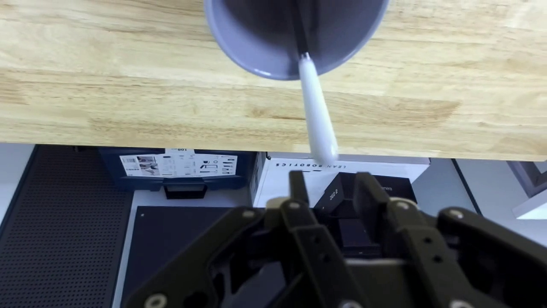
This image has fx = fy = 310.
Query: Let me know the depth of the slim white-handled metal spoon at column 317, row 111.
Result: 13.9 centimeters.
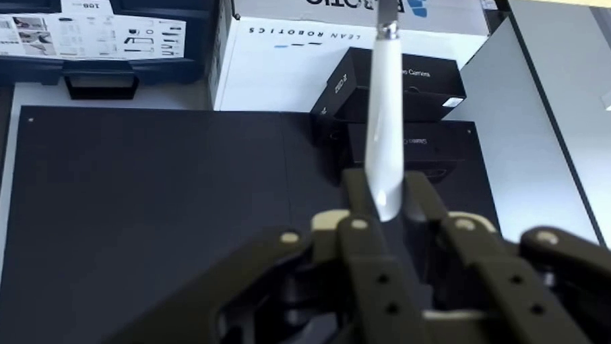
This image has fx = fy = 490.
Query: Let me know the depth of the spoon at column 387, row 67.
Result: 16.0 centimeters.
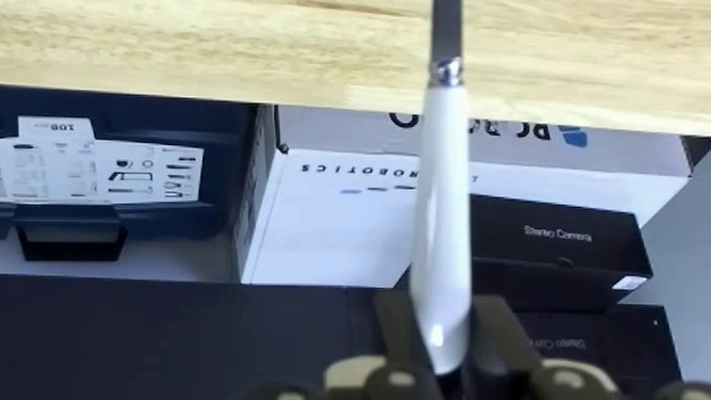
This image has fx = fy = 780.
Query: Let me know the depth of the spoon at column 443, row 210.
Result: 15.9 centimeters.
